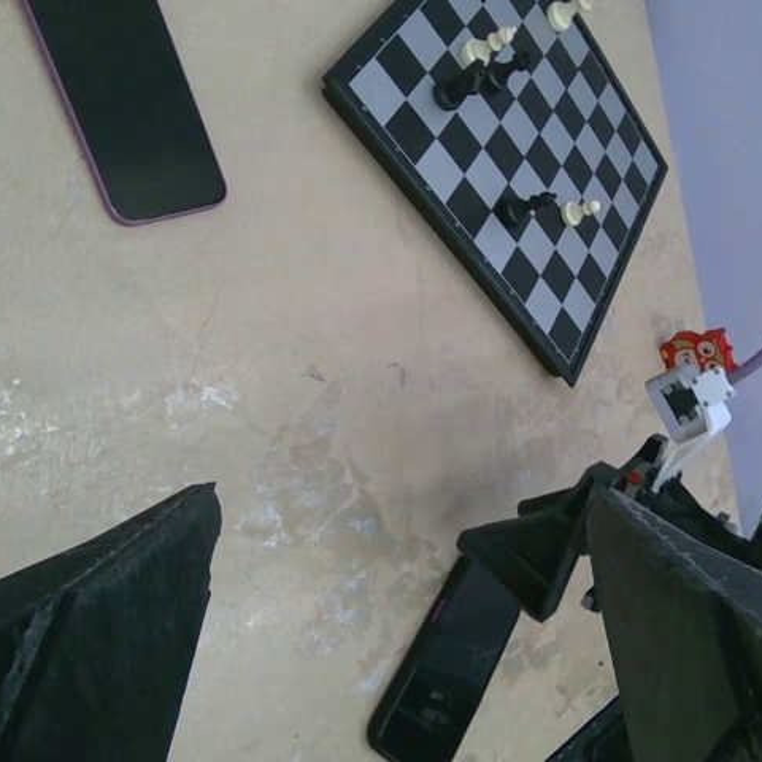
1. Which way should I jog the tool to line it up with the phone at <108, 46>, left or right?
left
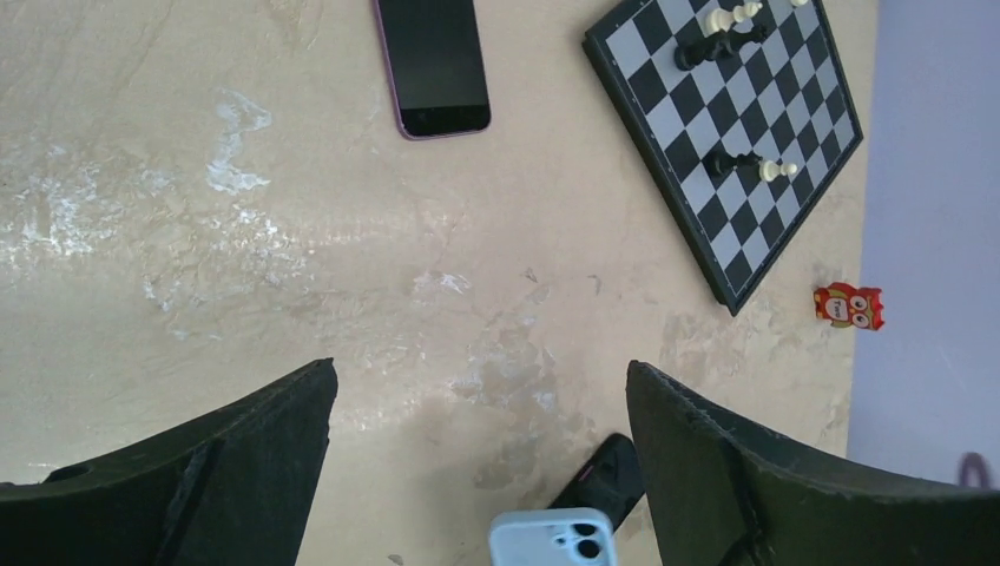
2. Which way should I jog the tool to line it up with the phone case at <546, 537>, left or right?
right
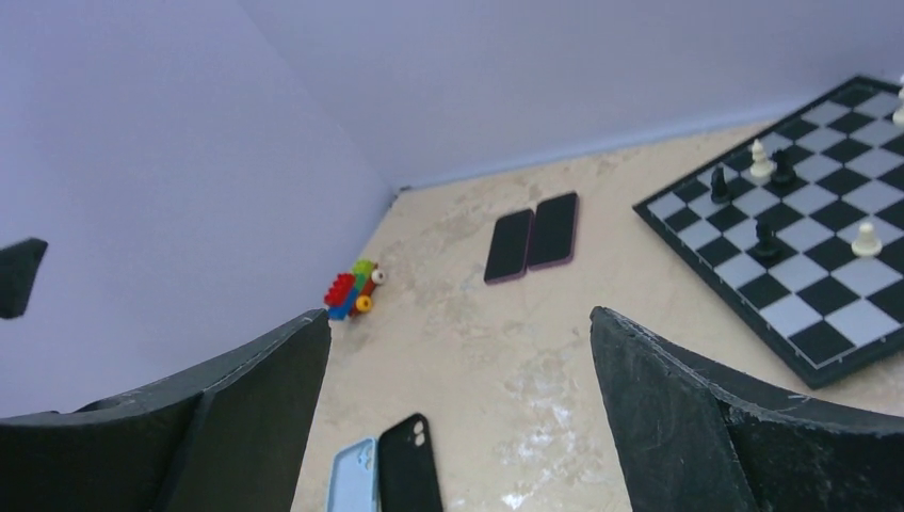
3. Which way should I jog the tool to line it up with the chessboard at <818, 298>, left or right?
right
